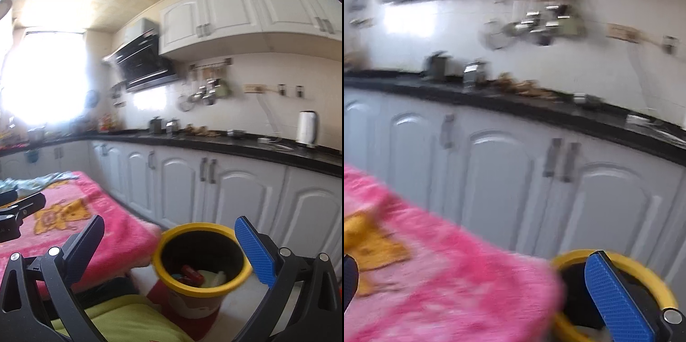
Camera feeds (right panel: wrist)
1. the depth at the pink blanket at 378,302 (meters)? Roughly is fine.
About 0.27 meters.
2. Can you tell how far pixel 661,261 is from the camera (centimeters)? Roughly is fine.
About 80 centimeters.
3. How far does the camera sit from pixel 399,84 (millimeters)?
About 1042 millimeters.
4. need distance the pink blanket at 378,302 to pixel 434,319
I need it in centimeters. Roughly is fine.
About 7 centimeters.
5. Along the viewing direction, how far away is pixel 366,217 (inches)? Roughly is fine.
About 16 inches.
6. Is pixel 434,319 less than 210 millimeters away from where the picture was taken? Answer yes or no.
No.
